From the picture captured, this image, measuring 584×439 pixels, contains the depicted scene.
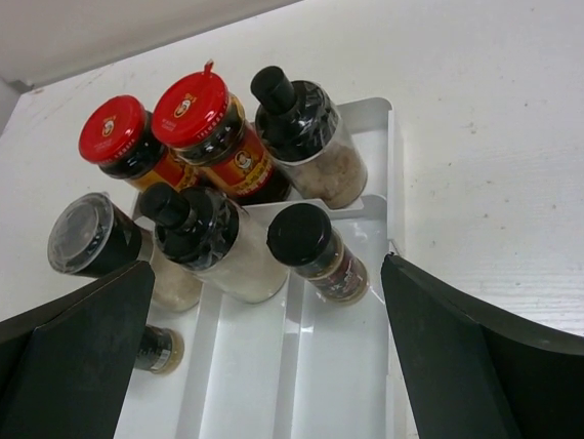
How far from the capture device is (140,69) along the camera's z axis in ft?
1.987

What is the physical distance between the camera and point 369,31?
448 millimetres

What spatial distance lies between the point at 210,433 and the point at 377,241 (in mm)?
205

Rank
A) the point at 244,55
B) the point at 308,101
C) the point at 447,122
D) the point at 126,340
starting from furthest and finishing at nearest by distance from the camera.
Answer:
the point at 244,55, the point at 447,122, the point at 308,101, the point at 126,340

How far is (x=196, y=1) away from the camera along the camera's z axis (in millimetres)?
580

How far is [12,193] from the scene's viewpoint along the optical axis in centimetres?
60.4

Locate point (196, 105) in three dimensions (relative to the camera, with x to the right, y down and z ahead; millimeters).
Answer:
(-70, -83, 290)

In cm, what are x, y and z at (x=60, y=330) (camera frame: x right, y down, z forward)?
(-5.1, 2.5, 8.7)

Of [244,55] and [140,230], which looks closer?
[140,230]

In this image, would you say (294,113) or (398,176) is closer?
(294,113)

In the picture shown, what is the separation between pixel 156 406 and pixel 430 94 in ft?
1.241

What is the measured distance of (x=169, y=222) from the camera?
255mm

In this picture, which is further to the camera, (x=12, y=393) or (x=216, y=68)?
(x=216, y=68)

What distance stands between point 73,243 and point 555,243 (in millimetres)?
341

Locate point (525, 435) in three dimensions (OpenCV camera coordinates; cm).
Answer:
(3.8, 3.5, 6.6)

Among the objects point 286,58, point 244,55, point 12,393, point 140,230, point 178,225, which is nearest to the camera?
point 12,393

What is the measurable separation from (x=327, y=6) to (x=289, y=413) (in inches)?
17.87

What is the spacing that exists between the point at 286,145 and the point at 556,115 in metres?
0.223

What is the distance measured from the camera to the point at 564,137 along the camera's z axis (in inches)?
12.46

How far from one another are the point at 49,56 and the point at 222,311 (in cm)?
64.2

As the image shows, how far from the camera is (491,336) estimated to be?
0.250 ft

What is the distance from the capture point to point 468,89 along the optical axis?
0.367 m

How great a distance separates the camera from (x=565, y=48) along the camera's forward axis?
348mm
